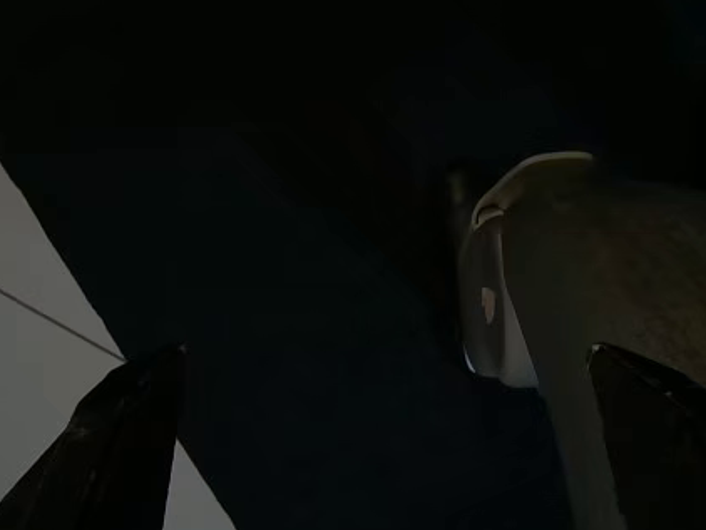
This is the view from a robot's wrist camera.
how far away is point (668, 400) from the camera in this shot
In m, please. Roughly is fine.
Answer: 0.09 meters
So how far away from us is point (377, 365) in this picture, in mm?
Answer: 646 millimeters
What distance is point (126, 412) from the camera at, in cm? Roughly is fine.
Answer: 8 centimeters
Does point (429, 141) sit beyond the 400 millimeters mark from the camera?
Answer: yes
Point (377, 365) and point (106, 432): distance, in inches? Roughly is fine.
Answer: 23 inches
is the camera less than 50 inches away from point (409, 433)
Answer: yes
